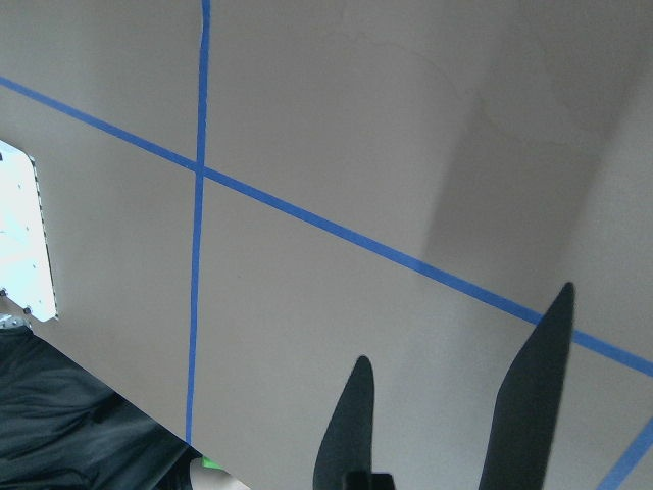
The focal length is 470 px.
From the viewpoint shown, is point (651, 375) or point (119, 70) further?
point (119, 70)

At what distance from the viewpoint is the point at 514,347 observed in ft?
1.138

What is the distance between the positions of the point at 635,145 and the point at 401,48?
150mm

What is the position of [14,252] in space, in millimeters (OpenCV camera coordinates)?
(-419, 12, 630)

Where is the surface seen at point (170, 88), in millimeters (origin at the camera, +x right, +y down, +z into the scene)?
(-138, -138, 418)

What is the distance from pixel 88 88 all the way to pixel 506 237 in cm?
42.2

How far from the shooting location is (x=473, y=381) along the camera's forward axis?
0.375 metres

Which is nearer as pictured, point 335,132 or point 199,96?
point 335,132

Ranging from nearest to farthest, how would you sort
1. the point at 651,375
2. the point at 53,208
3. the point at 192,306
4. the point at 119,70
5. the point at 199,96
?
the point at 651,375
the point at 199,96
the point at 119,70
the point at 192,306
the point at 53,208

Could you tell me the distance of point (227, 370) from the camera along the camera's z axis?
0.532m

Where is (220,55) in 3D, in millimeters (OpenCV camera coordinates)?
(-85, -151, 378)

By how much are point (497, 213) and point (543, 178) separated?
37 mm

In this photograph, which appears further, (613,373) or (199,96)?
(199,96)

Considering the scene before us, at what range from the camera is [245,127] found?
0.393 m

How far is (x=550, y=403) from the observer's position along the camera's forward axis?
156mm

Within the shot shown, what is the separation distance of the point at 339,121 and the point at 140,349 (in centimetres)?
43.5

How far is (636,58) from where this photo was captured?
24.7cm

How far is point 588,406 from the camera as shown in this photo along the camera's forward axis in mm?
336

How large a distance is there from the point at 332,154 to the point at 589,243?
0.613ft

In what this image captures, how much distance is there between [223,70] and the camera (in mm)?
382

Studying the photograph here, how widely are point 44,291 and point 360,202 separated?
0.531m

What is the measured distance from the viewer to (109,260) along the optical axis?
571 mm

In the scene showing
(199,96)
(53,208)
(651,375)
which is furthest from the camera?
(53,208)
